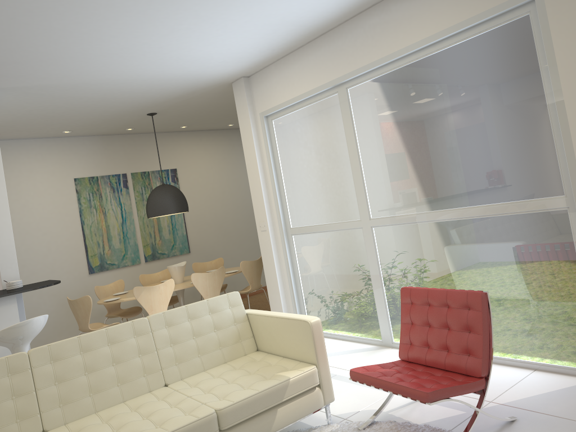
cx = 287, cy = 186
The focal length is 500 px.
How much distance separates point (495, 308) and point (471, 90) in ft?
5.70

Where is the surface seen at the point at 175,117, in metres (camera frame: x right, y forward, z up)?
(-1.74, 7.73, 1.08)

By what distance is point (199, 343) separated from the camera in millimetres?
3704

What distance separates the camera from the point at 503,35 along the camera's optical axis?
367cm

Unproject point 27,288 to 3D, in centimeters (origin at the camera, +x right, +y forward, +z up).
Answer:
(-228, 436, -90)

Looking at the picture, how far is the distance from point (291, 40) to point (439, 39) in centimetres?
161

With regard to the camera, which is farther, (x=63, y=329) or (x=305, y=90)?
(x=63, y=329)

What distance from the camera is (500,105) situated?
375cm

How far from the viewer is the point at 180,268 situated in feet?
23.1

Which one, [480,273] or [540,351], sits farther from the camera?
[480,273]

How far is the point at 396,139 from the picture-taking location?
455 centimetres

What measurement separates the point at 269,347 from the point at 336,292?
174 cm

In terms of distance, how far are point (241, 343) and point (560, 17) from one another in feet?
10.7

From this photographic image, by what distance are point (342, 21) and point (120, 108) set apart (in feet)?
11.0

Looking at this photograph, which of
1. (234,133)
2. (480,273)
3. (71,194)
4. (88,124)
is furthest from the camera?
(234,133)

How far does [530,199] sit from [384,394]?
71.7 inches

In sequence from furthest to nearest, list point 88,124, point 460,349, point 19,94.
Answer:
1. point 88,124
2. point 19,94
3. point 460,349

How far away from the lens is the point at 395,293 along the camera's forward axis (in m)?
4.77

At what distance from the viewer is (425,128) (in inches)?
169

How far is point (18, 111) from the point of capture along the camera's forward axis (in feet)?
19.5

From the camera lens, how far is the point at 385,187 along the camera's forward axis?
15.5 feet

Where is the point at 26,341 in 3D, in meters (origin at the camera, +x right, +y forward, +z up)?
(-2.07, 3.94, -1.22)

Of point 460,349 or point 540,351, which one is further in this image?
point 540,351
